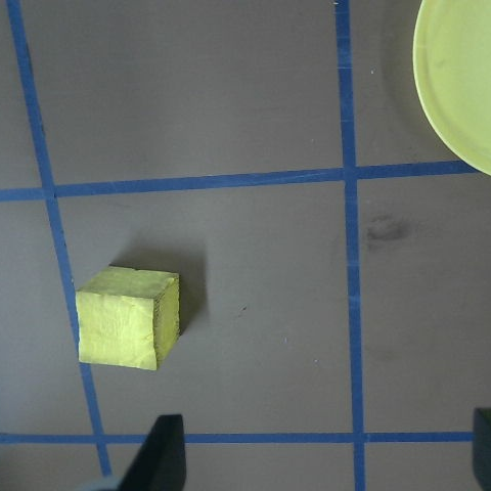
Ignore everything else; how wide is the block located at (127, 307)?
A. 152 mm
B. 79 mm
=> B. 79 mm
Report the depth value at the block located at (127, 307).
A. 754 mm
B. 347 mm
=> B. 347 mm
